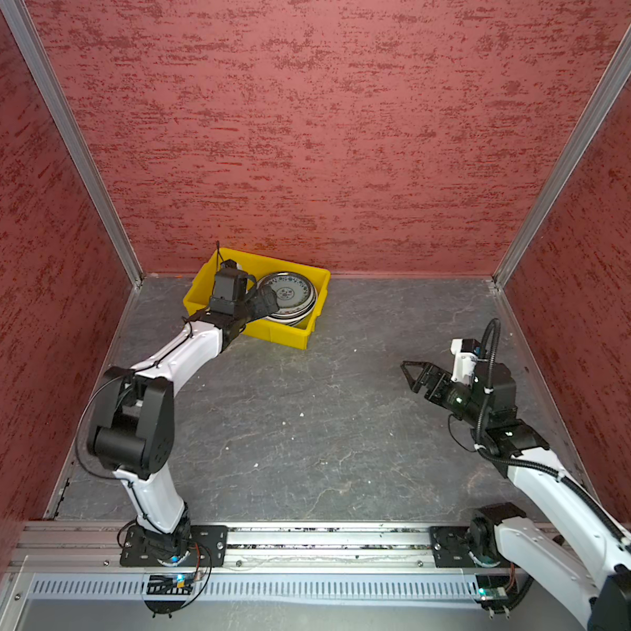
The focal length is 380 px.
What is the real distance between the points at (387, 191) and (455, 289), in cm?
41.5
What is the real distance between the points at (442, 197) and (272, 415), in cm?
74.6
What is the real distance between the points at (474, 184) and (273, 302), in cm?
64.1
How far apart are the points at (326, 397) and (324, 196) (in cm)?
54.3
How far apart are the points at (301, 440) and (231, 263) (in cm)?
44.5
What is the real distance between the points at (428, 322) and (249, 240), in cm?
59.6
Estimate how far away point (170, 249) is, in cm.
120.4
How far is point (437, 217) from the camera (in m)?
1.11
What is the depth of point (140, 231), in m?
1.16
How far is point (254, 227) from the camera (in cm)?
112.8
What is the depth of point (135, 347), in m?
1.07
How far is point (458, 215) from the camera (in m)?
1.11
